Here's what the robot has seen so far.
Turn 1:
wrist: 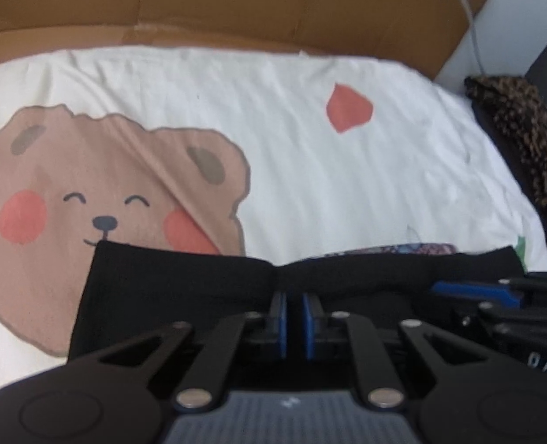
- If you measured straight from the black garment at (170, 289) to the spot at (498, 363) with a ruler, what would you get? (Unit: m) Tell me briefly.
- Looks like 0.136 metres.
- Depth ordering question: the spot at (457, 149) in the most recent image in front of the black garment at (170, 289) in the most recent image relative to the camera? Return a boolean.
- false
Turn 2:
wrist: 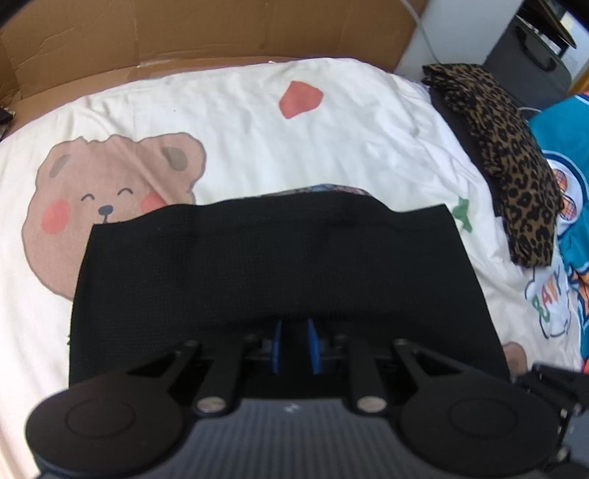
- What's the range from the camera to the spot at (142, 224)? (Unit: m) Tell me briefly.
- Maybe 0.164 metres.
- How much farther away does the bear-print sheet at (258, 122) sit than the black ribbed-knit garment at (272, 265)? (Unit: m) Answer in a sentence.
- The bear-print sheet at (258, 122) is 0.099 metres farther back.
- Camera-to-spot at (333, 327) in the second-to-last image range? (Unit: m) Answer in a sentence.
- It's 0.100 metres away.
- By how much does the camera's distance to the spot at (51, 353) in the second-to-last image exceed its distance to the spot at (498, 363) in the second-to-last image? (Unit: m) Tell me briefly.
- By about 0.071 metres.
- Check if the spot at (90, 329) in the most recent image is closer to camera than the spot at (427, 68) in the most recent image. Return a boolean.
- true
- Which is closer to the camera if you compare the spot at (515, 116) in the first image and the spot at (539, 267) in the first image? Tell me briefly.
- The spot at (539, 267) in the first image, it seems.
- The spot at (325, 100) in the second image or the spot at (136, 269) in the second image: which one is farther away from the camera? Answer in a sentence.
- The spot at (325, 100) in the second image is deeper.
